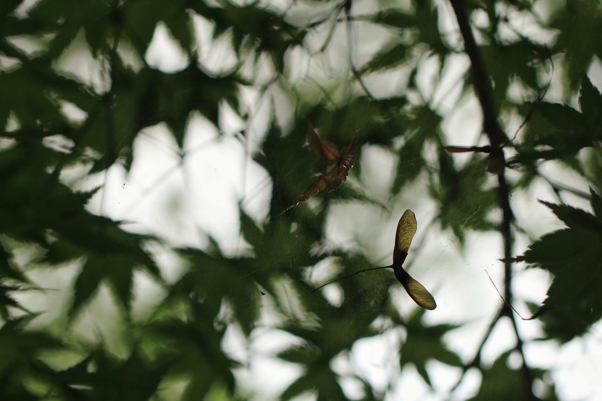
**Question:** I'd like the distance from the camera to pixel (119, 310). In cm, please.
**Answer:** Estimated at 21.5 centimeters.

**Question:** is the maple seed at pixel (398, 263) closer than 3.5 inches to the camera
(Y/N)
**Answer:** N

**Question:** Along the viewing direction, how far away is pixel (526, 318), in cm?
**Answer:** I'd say 21.4 centimeters.

